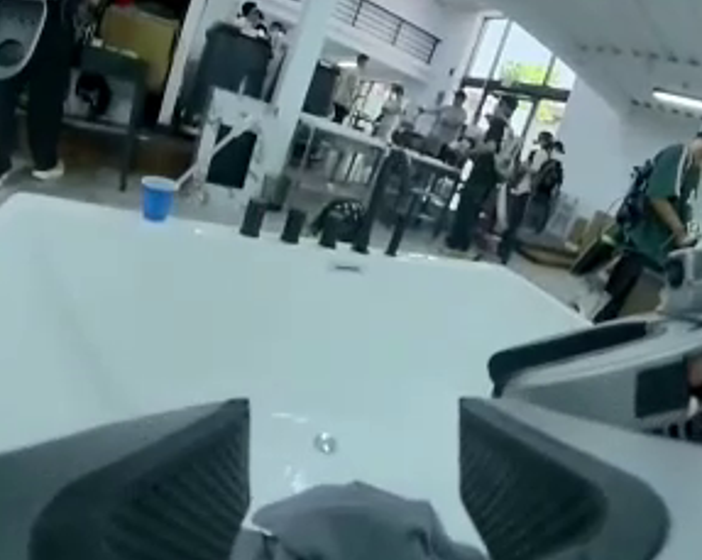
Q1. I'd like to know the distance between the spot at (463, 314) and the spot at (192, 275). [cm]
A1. around 79.0cm

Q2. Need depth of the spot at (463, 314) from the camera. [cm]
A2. around 112.4cm

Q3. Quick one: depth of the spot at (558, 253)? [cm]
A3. around 491.6cm

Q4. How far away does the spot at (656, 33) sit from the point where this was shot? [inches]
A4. around 93.0in

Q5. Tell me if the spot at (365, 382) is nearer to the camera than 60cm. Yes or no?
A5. no

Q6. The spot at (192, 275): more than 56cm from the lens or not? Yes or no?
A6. yes

